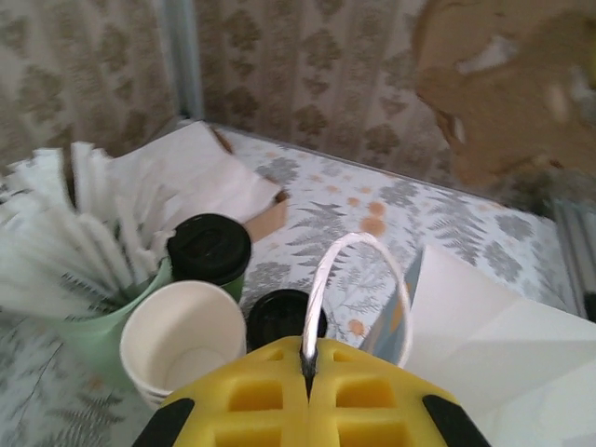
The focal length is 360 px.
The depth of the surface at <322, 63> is 61.7 centimeters.
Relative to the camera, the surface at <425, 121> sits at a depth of 63.8 centimeters.
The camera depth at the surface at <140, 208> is 27.3 centimeters.
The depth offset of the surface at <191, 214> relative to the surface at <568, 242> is -10.8 centimeters.
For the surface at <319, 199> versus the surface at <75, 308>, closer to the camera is the surface at <75, 308>.
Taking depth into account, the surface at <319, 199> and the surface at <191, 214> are 21.1 centimeters apart.
